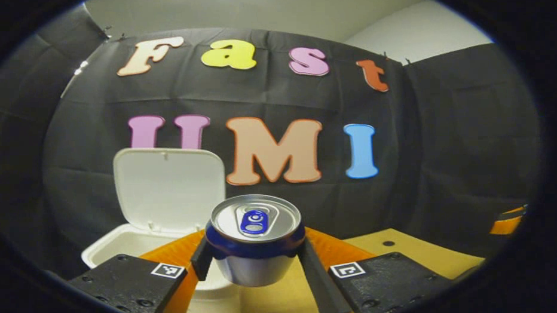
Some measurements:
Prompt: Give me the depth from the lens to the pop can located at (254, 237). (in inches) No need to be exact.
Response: 4

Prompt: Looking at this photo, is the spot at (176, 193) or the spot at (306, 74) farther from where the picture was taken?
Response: spot at (306, 74)

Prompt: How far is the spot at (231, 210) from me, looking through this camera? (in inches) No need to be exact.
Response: 5

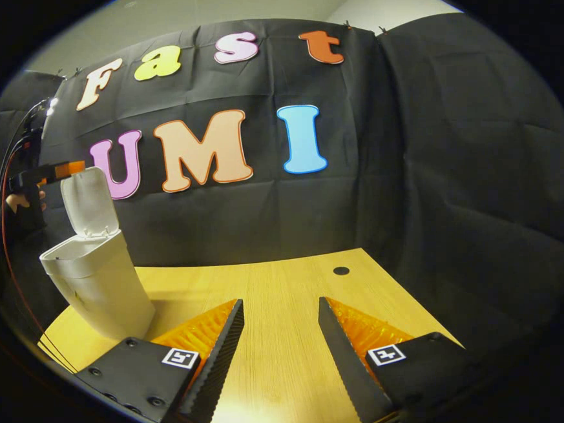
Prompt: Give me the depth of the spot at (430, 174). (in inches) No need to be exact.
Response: 28

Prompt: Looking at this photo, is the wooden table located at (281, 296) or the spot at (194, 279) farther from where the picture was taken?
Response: spot at (194, 279)

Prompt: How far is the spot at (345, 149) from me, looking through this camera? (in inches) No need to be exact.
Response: 30

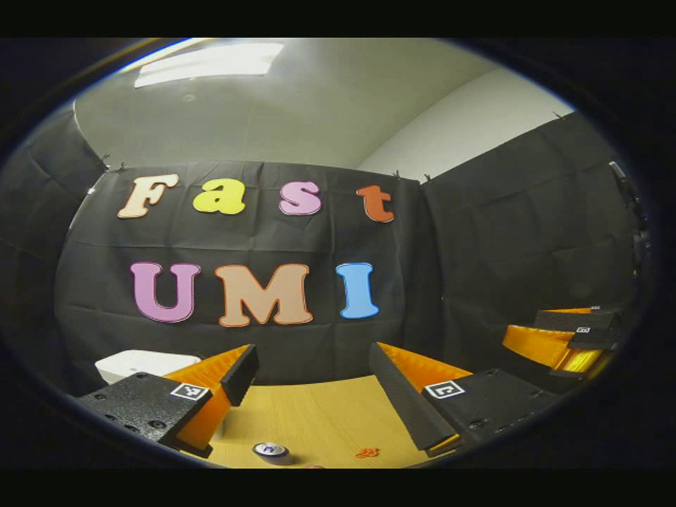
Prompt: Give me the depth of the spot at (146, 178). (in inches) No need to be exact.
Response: 28

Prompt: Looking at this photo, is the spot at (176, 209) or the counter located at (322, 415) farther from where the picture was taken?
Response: spot at (176, 209)

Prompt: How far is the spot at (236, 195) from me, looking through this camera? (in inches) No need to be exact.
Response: 34

